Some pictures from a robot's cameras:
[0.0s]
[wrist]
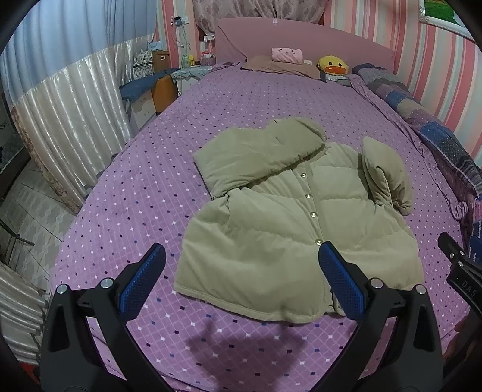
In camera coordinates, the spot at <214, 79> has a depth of 114.5 centimetres.
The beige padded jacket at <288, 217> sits 35.5 centimetres from the camera.
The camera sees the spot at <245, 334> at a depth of 26.7 centimetres.
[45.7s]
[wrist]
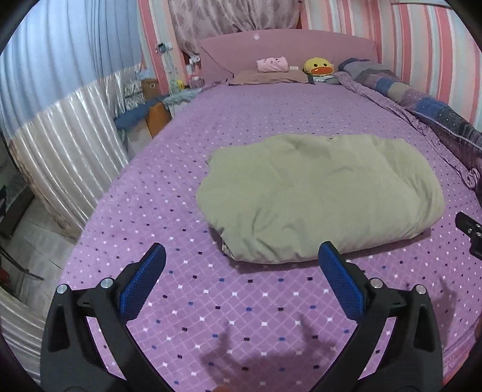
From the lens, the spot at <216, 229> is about 27.2 centimetres away.
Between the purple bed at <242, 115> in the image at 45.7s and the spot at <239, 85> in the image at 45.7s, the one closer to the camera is the purple bed at <242, 115> in the image at 45.7s.
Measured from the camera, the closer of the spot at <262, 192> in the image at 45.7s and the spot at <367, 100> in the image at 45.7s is the spot at <262, 192> in the image at 45.7s.
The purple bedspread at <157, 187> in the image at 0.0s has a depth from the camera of 49.2 centimetres.
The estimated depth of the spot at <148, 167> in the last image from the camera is 58.1 centimetres.
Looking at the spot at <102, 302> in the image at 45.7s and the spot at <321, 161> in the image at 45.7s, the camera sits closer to the spot at <102, 302> in the image at 45.7s.
